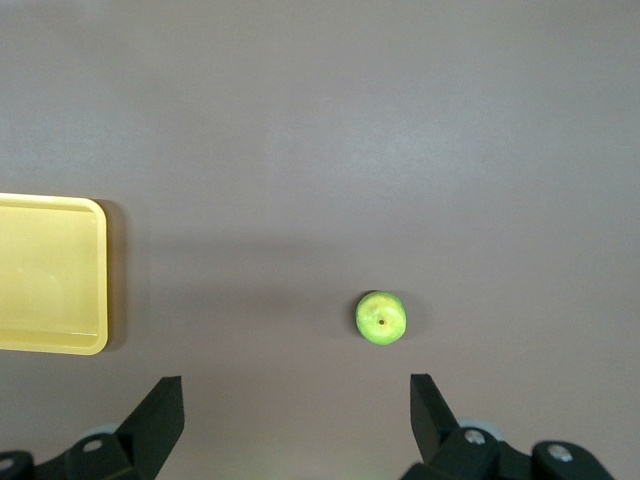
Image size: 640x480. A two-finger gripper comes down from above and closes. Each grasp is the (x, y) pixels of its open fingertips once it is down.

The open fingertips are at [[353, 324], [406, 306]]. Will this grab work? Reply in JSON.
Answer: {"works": true}

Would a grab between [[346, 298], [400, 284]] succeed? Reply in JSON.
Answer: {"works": false, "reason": "slips"}

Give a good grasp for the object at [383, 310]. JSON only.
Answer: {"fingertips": [[352, 323], [407, 307]]}

